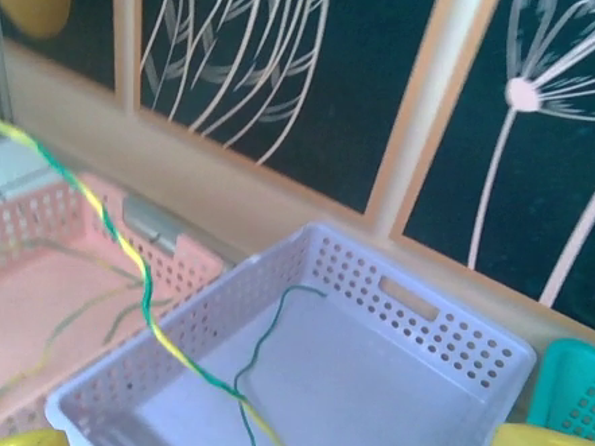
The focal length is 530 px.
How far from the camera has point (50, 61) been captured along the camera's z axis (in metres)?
0.70

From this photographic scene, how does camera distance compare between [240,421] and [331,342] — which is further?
[331,342]

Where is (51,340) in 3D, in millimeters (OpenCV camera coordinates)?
(-230, 109, 478)

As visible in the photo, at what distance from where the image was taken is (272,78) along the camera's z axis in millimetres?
535

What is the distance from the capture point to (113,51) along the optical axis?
63.1 centimetres

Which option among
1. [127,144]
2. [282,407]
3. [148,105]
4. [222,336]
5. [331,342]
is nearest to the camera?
[282,407]

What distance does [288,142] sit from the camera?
558 mm

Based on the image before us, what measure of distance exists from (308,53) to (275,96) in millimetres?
59

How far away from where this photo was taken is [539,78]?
0.42m

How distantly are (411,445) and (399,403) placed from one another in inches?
1.71

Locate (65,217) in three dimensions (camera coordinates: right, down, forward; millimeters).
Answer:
(-252, -6, 564)

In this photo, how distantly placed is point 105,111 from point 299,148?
0.29 m

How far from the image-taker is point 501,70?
42.7cm

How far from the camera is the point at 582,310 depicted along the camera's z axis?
474 mm

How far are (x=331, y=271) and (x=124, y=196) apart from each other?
0.23 metres

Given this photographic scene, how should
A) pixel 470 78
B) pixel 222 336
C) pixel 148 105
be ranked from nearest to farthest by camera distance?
1. pixel 470 78
2. pixel 222 336
3. pixel 148 105

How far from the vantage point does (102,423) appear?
0.41 metres

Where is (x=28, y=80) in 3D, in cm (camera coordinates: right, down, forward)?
(-37.7, -20.0, 73.7)

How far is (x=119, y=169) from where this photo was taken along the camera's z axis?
2.357 ft

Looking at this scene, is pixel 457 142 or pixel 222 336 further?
pixel 222 336

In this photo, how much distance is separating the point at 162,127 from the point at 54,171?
17.6cm

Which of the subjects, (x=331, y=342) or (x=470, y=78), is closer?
(x=470, y=78)

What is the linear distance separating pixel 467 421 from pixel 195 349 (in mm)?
266
